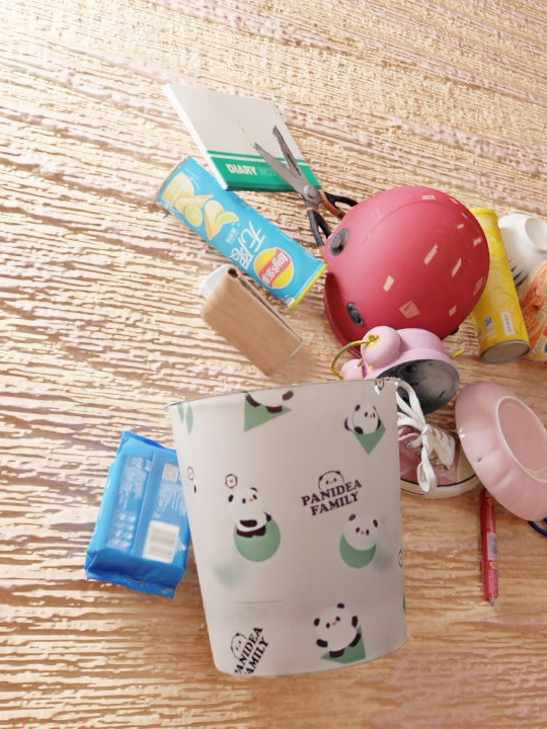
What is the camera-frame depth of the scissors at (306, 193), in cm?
120.1
